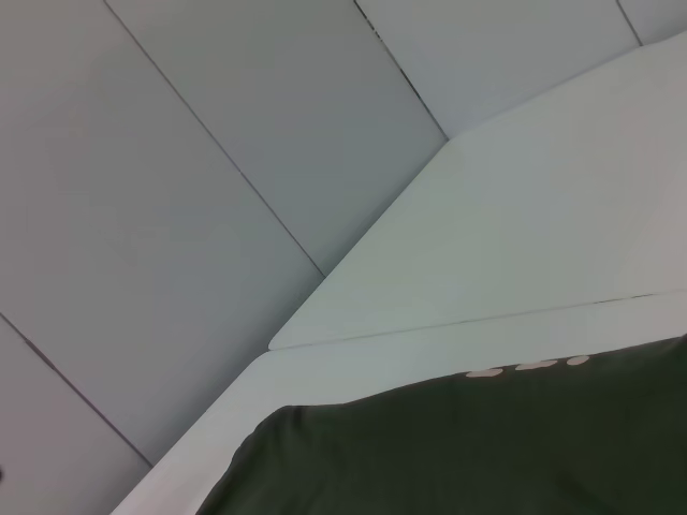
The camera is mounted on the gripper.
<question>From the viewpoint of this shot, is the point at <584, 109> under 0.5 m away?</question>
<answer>No</answer>
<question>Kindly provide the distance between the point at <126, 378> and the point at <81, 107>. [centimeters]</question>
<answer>About 37.6 cm, straight-line.</answer>
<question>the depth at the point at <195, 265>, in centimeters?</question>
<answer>Around 96.7 cm.</answer>
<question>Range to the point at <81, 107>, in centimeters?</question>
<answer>90.1 cm, roughly.</answer>
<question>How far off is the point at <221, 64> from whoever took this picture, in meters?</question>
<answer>Close to 1.027 m.</answer>
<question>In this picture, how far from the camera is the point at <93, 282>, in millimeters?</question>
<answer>Depth: 885 mm.</answer>
